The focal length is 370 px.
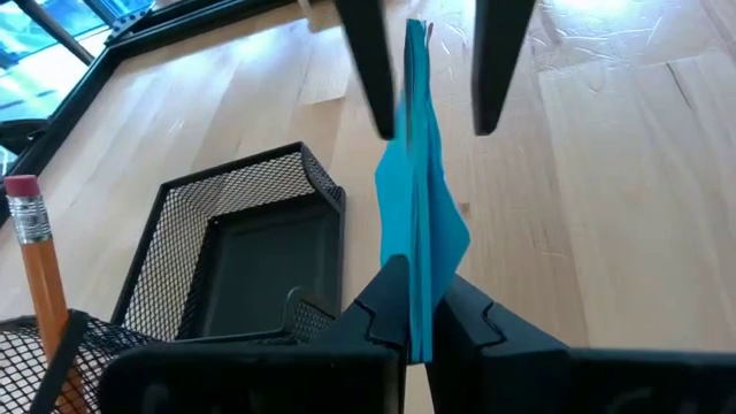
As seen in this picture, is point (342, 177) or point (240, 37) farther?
point (240, 37)

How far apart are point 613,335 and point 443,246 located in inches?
4.82

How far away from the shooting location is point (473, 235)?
8.01 inches

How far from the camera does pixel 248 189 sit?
25.8 centimetres

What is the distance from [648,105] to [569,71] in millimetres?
54

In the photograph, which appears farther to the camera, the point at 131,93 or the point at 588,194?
the point at 131,93

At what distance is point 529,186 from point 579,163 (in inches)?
1.16

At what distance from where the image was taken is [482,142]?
0.776 ft

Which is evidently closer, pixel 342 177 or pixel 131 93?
pixel 342 177

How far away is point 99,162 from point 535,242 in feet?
1.472

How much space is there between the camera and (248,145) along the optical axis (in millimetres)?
326

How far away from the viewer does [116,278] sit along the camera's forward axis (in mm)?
289

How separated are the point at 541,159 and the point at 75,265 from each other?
377 mm

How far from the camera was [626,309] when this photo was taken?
15.9 centimetres

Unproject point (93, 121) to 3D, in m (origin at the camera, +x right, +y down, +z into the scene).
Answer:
(-0.360, -0.116, 0.477)

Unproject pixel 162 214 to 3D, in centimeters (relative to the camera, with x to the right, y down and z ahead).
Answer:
(-13.3, 0.2, 23.6)

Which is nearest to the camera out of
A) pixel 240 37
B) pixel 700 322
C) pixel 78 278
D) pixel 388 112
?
pixel 388 112

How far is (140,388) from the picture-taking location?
0.036m

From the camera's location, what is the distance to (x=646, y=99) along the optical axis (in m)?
0.212

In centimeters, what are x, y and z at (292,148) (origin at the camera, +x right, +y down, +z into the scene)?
(-4.8, -3.8, 22.8)

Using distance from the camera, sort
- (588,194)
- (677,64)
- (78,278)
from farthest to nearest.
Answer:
(78,278) > (677,64) > (588,194)

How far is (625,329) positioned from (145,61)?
63.4 cm

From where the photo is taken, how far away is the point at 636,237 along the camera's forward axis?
17.3cm
